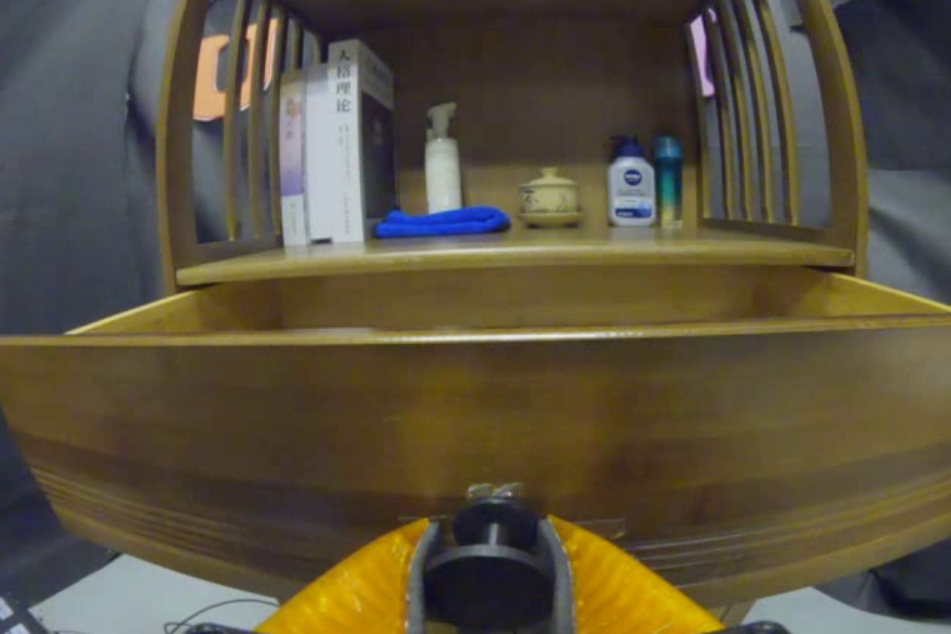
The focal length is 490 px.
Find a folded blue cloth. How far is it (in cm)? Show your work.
Pixel: (442, 224)
Edge pixels: (375, 225), (509, 220)
Size in pixels = sqrt((509 - 375)^2 + (225 - 220)^2) = 134 px
Real size ≈ 14.4 cm
Depth = focal length * real size / size in pixels = 490 * 14.4 / 134 = 52.7 cm
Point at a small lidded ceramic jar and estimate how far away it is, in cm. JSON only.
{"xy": [548, 196], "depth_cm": 54.8}
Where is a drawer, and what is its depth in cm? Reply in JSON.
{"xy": [514, 412], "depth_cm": 15.0}
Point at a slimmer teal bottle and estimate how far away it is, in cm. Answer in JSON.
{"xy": [668, 181], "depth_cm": 58.8}
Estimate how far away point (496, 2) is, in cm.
48.5
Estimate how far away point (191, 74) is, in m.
0.288
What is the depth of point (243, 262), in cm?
33.6
